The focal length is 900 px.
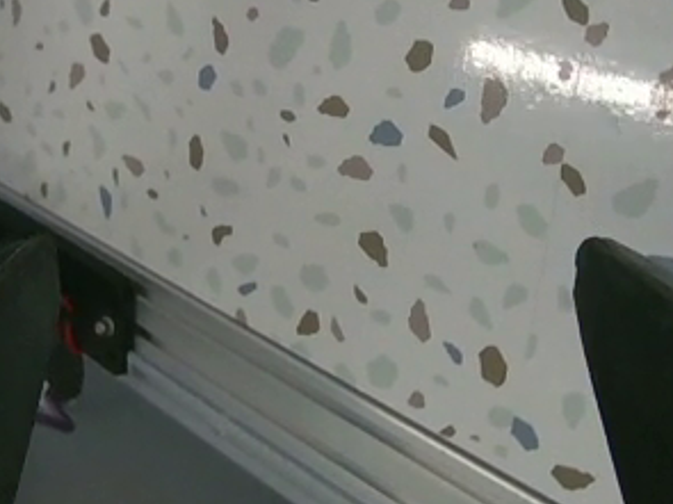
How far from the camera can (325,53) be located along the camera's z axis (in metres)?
0.416

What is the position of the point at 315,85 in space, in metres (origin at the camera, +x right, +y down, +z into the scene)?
(-0.010, -0.080, 0.425)

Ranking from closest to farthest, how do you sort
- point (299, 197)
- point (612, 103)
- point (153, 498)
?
1. point (612, 103)
2. point (299, 197)
3. point (153, 498)

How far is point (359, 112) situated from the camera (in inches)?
16.24

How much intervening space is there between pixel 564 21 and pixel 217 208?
23.5 cm

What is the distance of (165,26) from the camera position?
0.485 metres

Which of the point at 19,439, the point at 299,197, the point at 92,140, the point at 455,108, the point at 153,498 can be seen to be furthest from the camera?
the point at 153,498

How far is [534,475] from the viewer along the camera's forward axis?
0.409 m

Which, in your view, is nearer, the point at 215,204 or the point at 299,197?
the point at 299,197

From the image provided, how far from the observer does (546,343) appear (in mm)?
384

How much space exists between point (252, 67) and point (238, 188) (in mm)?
69

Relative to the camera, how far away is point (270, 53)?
439 millimetres

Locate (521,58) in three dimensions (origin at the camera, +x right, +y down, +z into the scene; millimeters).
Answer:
(73, -77, 351)

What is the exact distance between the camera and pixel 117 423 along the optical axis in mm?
631

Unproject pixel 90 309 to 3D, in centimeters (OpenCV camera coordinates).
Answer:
(-16.2, 3.7, 59.6)

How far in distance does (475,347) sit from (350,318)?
74 mm

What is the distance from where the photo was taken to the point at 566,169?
0.353 meters

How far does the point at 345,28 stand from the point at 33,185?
31.8cm

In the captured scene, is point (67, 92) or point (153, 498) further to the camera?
point (153, 498)

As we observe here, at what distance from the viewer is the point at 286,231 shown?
1.537 feet

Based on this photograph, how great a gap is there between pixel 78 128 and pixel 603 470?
37.3cm

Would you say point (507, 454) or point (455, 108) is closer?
point (455, 108)

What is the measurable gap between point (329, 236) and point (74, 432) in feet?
1.079
